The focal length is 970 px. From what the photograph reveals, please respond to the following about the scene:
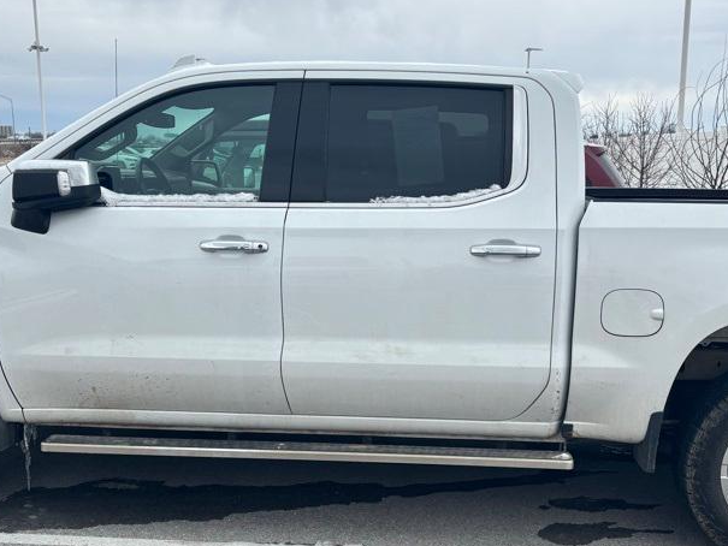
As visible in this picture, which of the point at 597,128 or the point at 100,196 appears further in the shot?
the point at 597,128

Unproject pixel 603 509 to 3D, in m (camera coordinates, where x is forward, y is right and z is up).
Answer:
(4.79, 1.21, -1.19)

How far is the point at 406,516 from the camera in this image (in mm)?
4662

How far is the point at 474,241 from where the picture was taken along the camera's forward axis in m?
4.00

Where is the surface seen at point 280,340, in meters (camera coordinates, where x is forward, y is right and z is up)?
(4.12, -0.35, -0.29)

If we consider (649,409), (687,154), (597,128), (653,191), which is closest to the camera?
(649,409)

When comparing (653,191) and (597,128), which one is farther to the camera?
(597,128)

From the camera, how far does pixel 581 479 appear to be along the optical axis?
5215 mm

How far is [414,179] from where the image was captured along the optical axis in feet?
13.7

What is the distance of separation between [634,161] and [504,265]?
36.3 feet

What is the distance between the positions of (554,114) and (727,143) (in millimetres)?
5909

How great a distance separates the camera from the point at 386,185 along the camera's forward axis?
4164mm

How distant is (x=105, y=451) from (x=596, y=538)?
228 centimetres

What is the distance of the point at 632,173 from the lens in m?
14.6

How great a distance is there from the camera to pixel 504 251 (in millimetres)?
3958

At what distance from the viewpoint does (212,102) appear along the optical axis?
4.35 m

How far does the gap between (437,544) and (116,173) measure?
2.19m

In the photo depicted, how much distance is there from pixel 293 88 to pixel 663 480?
2898 millimetres

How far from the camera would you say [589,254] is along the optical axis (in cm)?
393

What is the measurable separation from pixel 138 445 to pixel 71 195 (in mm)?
1125

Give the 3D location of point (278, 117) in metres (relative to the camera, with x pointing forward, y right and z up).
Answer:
(4.29, -0.37, 0.67)

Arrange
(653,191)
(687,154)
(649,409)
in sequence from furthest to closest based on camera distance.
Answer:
(687,154)
(653,191)
(649,409)
